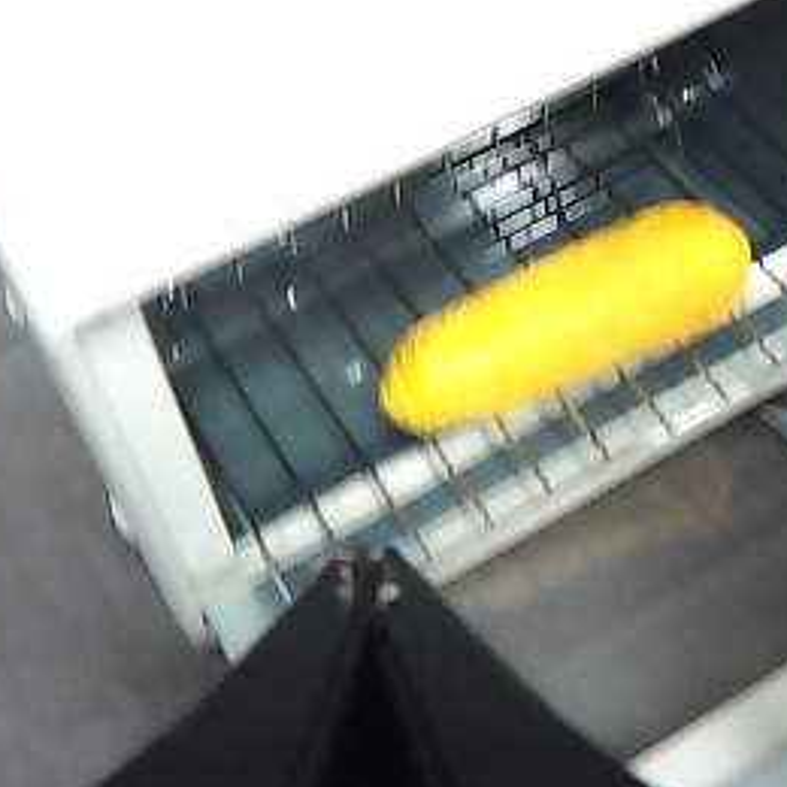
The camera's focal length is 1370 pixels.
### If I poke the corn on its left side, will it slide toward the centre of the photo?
no

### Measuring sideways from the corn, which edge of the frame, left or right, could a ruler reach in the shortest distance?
right

